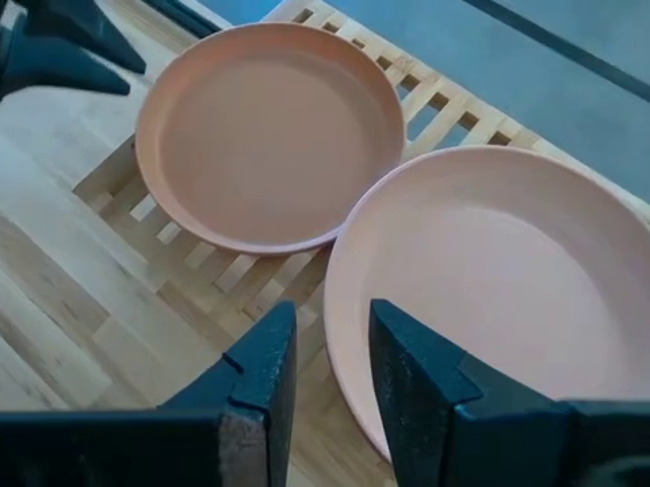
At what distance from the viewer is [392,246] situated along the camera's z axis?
25.4 centimetres

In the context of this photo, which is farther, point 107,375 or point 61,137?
point 61,137

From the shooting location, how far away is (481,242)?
265 mm

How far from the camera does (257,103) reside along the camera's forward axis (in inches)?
13.03

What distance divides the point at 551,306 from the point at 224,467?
261 mm

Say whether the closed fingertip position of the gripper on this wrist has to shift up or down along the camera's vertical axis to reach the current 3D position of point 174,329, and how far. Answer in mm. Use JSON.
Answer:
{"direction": "down", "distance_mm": 68}

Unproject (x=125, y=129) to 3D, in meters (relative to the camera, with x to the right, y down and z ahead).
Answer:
(-0.240, -0.138, 0.510)

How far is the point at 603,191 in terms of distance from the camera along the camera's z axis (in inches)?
10.14

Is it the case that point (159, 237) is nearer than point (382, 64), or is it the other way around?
point (159, 237)

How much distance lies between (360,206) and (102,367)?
1.080 feet

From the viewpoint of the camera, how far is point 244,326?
276mm

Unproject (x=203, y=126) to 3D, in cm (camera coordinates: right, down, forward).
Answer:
(-9.1, -8.8, 32.2)

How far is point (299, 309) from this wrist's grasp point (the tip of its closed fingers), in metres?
0.175

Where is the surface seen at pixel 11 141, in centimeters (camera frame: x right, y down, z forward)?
(-37.5, -12.3, 49.6)

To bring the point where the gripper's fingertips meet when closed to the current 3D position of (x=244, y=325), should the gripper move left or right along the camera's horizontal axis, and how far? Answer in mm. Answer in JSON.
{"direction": "left", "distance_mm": 54}

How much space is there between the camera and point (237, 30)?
1.079ft

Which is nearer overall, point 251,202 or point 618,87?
point 251,202

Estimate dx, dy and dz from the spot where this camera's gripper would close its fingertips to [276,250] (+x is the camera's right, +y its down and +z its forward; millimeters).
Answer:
(-33, -14, 167)

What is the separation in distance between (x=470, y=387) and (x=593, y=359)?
0.735 ft

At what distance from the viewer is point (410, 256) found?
0.845 feet

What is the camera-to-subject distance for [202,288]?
0.925 feet

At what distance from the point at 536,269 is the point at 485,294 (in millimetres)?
36

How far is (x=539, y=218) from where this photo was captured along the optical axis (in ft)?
0.885

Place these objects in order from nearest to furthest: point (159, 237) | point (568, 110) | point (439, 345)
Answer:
point (439, 345)
point (159, 237)
point (568, 110)

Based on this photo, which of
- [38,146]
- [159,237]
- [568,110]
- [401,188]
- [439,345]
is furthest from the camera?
[568,110]

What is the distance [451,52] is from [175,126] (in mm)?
1568

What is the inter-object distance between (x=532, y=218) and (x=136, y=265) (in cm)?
37.6
